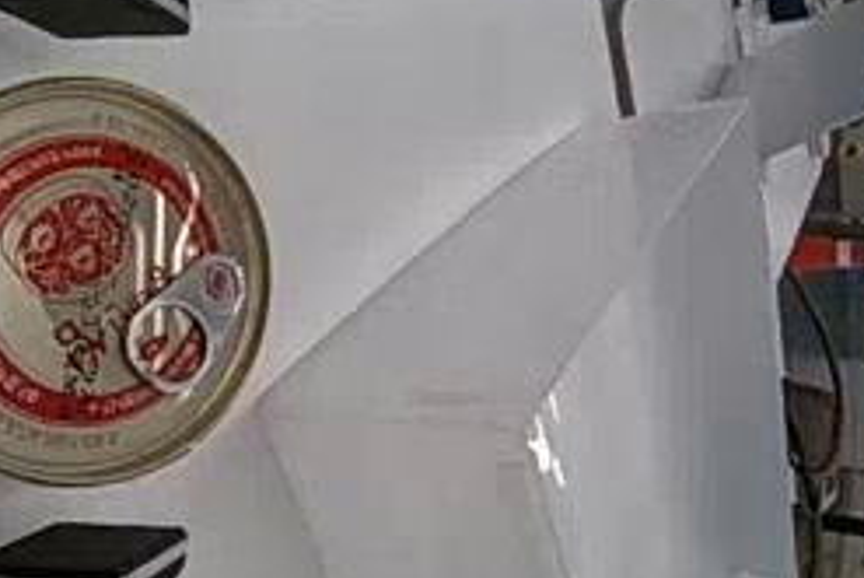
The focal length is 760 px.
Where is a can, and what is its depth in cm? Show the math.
Location: (89, 271)
Edges: (85, 78), (85, 485)
Apparent size = 485 - 78 = 407 px
Physical size ~ 7.7 cm
Distance = focal length * physical size / apparent size = 760 * 7.7 / 407 = 14.4 cm
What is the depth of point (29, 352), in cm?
13.4
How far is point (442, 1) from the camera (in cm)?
29.4
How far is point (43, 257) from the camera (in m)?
0.136
